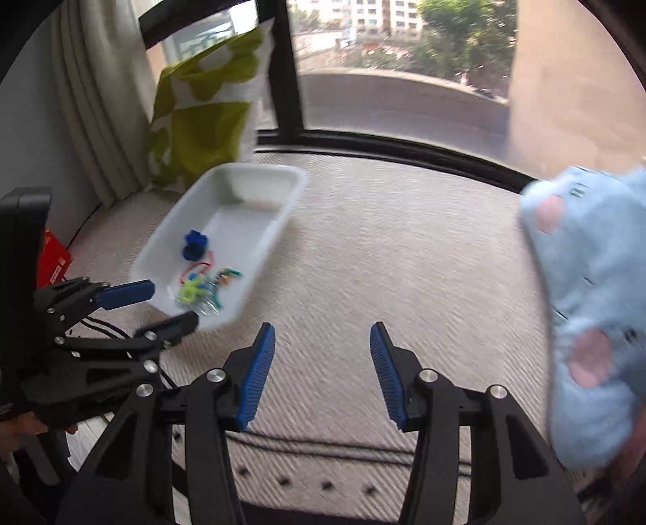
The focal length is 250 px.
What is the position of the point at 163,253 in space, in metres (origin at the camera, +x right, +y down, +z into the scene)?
(-0.255, -0.024, 0.346)

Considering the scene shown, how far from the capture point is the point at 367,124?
0.509 meters

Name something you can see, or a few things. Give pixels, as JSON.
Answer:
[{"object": "tray", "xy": [291, 190]}]

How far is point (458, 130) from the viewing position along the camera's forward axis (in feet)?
1.434

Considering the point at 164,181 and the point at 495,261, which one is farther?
the point at 164,181

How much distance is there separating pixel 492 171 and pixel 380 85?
319 millimetres

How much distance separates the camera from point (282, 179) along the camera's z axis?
0.389m

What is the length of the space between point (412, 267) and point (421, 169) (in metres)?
0.268

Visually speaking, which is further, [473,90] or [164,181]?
[164,181]

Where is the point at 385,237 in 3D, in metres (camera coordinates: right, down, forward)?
(0.102, -0.049, 0.376)

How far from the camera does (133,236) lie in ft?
1.480

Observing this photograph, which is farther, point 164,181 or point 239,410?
point 164,181

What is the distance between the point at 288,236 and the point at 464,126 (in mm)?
467

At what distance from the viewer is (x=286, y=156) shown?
0.544m

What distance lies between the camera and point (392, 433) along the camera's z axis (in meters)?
0.220

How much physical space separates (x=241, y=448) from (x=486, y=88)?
0.754m

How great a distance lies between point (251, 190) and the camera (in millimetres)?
428

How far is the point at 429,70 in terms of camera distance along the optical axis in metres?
0.357
